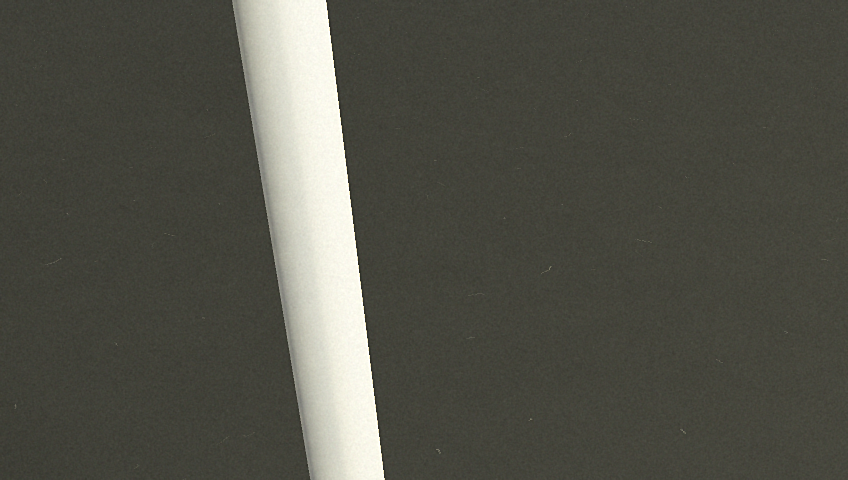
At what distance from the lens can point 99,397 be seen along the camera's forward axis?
2.337 ft

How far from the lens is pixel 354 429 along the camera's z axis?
18.1cm

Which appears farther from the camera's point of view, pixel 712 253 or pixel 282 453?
pixel 712 253

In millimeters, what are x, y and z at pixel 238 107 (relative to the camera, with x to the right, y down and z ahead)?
(-220, -157, 1420)

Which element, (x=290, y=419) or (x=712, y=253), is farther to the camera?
(x=712, y=253)

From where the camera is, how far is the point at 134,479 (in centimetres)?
62.1

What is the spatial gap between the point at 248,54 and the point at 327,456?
0.065 meters

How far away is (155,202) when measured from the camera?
1076 millimetres

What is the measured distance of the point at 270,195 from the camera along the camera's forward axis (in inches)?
6.38

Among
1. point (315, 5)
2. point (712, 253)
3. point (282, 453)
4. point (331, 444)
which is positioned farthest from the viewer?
point (712, 253)

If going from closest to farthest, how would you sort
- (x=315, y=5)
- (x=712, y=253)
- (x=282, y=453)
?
(x=315, y=5) → (x=282, y=453) → (x=712, y=253)

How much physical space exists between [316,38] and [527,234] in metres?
0.809

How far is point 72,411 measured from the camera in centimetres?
69.7

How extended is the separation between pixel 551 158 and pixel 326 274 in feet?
3.295

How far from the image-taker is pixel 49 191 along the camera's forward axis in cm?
112.2

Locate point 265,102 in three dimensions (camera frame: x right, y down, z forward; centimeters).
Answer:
(-2.0, -1.8, 15.4)

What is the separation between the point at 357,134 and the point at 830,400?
0.705 metres

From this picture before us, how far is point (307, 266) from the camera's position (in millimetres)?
166

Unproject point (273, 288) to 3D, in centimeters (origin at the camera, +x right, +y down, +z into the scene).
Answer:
(-10.9, 3.5, 86.6)

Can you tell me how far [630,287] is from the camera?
84.0cm

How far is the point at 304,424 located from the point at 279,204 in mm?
39

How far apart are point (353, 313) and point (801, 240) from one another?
2.628 ft
